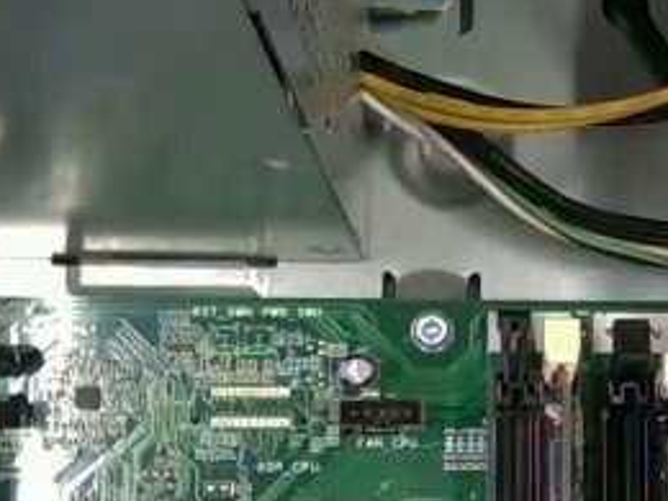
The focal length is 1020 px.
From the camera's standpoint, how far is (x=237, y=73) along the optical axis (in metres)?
0.102

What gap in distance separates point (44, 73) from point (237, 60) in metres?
0.020

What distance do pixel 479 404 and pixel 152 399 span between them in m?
0.062

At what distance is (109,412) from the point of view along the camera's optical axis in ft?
0.659

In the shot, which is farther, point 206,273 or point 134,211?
point 206,273

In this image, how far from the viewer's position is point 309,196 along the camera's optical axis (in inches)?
6.03

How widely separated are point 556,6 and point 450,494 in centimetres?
10.5

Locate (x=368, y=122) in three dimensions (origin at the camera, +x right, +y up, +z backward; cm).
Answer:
(0.8, 2.6, -21.5)

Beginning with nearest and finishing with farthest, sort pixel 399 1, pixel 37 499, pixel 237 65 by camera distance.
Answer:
pixel 237 65 → pixel 37 499 → pixel 399 1

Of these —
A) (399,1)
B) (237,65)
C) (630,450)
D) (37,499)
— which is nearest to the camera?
(237,65)

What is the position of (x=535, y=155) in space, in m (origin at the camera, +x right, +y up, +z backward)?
(0.042, 0.020, -0.212)

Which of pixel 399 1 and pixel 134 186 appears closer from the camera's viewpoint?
pixel 134 186

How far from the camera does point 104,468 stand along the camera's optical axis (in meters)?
0.199

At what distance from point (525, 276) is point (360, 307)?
35mm

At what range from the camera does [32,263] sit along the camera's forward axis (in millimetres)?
214

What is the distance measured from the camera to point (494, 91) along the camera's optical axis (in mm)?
216

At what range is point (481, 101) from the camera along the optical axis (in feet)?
0.601

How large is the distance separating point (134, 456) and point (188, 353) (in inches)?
0.86

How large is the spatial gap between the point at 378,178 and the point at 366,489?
0.064m

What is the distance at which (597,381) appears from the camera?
185 mm

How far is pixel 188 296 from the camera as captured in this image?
0.665ft

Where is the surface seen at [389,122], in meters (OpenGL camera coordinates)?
(0.012, 0.026, -0.214)
